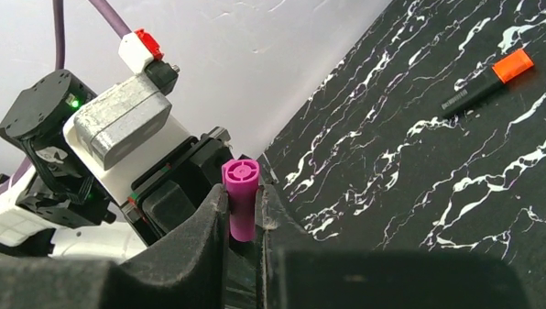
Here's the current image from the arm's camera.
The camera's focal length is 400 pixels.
Compute the norm of the vector from the surface at (534, 71) to the surface at (443, 225). Round it. Spell it out. Answer: Nineteen centimetres
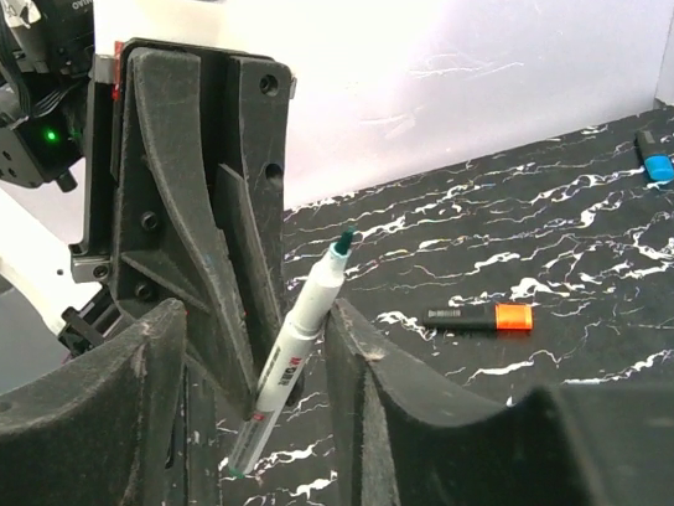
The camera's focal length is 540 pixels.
Compute the norm of the vector from the surface at (102, 118) to the surface at (228, 73). Round it. Spell it out. Answer: Five centimetres
